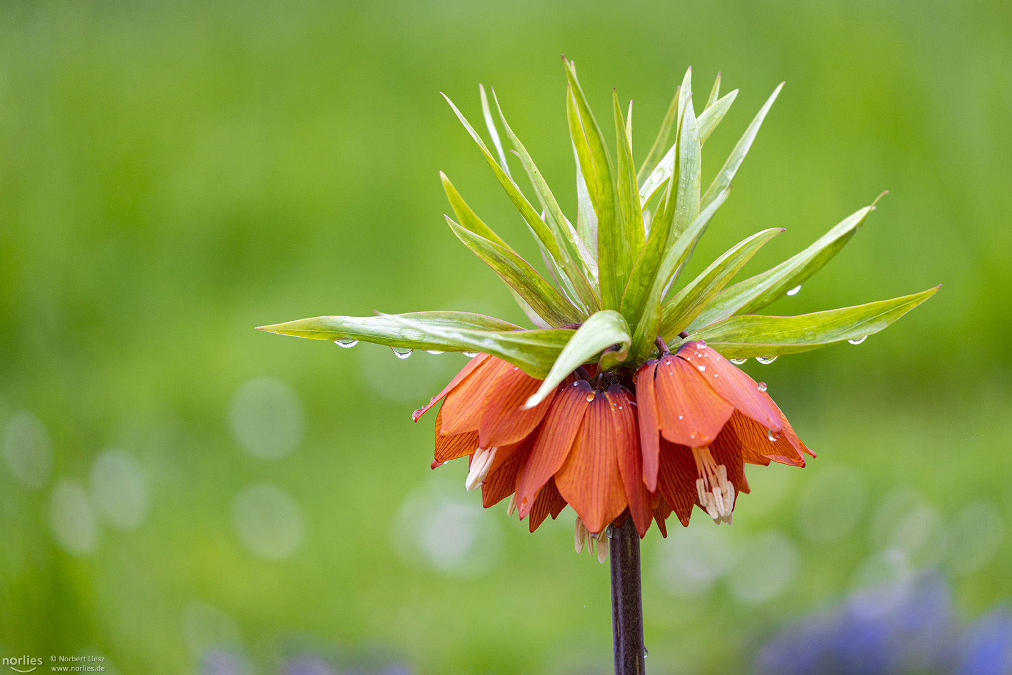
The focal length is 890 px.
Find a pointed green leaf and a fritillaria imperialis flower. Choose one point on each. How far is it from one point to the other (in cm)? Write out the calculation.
Pointed green leaf: pixel (393, 328), depth ≈ 29.7 cm
Fritillaria imperialis flower: pixel (621, 330), depth ≈ 29.1 cm
Difference in the image plane ≈ 7.6 cm
Depth difference = 29.7 − 29.1 = 0.6 cm
Straight-line distance = √(difference in the image plane² + depth difference²) = √(7.6² + 0.6²) = 7.6 cm
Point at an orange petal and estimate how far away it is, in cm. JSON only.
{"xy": [631, 457], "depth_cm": 29.4}
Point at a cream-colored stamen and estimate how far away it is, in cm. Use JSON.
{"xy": [713, 486], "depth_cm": 30.1}
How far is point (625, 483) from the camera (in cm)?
28.9
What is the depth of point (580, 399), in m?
0.306
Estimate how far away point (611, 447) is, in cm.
29.6
